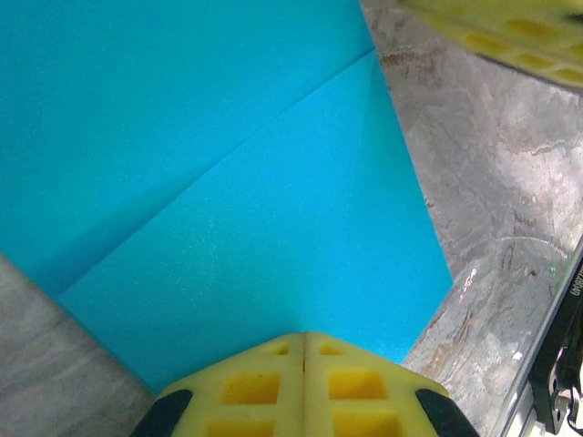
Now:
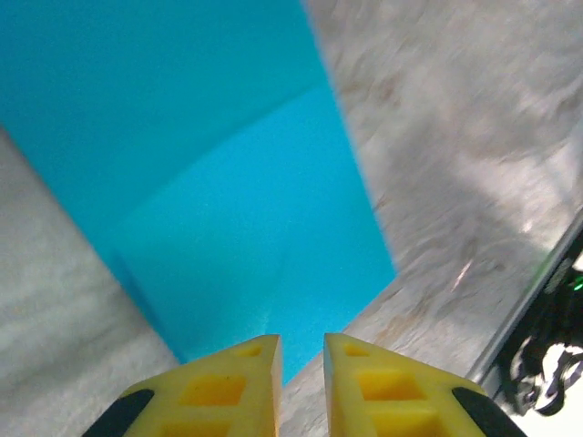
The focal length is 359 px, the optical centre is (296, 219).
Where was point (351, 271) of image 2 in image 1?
[393, 296]
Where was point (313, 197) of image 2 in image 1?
[351, 204]
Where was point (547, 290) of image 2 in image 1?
[574, 293]
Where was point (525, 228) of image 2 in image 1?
[554, 227]
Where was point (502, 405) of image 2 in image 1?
[534, 424]
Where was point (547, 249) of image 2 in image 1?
[572, 248]
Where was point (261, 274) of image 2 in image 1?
[290, 314]
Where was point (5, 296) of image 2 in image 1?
out of view
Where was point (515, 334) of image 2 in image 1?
[545, 345]
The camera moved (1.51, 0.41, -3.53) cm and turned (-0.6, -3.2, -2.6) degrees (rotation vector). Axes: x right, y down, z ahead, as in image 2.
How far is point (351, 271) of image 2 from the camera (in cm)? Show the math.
In image 1: (393, 296)
Lens distortion: small
Without the rotation = (393, 296) rotated by (0.6, 3.2, 2.6) degrees = (411, 298)
Parallax in x = 411 - 351 = 60 px
Pixels from centre = 411 - 296 = 115 px
Depth = (focal length * move right - pixels from centre * move ahead) / parallax = (359 * 1.51 - 115 * (-3.53)) / 60 = (542.09 - (-405.95)) / 60 = 948.04 / 60 = 15.8 cm
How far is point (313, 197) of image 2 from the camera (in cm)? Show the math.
In image 1: (351, 204)
Lens distortion: small
Without the rotation = (351, 204) rotated by (0.6, 3.2, 2.6) degrees = (372, 203)
Parallax in x = 372 - 313 = 59 px
Pixels from centre = 372 - 296 = 76 px
Depth = (focal length * move right - pixels from centre * move ahead) / parallax = (359 * 1.51 - 76 * (-3.53)) / 59 = (542.09 - (-268.28)) / 59 = 810.37 / 59 = 13.7 cm
